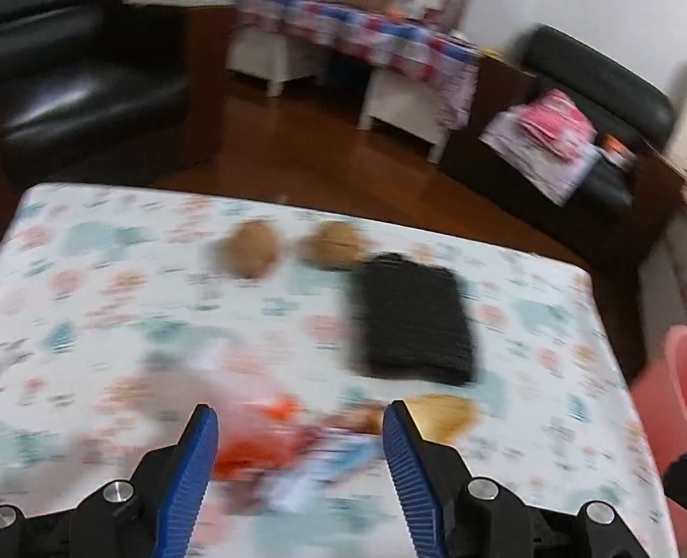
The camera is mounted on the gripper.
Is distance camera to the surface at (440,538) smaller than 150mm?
Yes
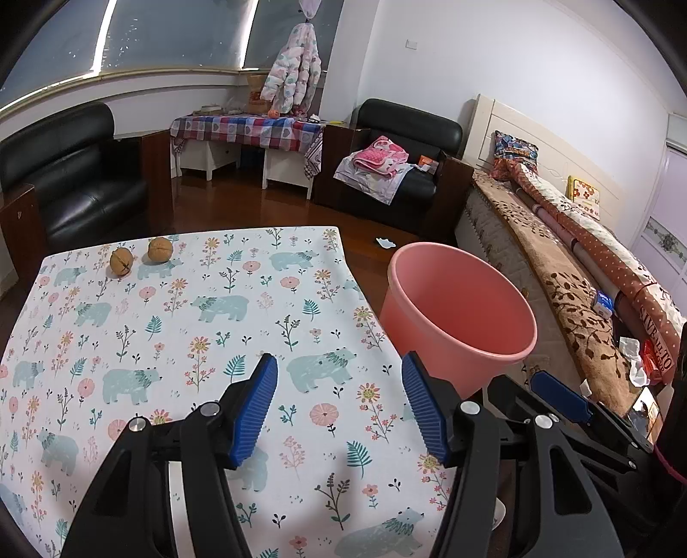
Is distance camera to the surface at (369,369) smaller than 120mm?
No
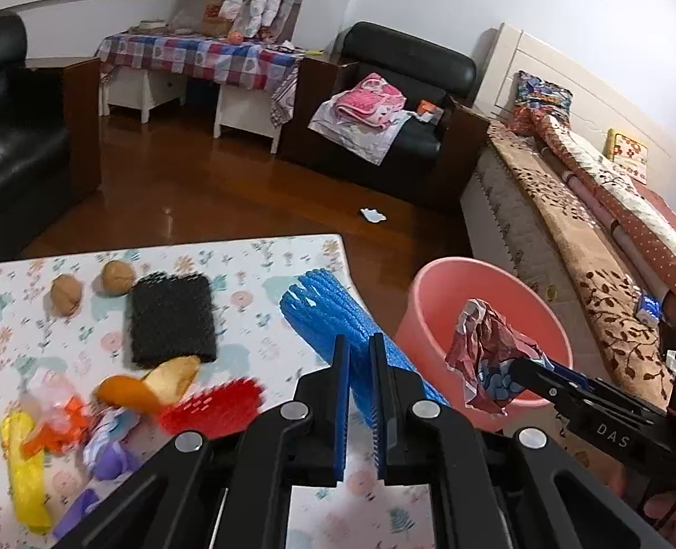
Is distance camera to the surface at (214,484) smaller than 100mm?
Yes
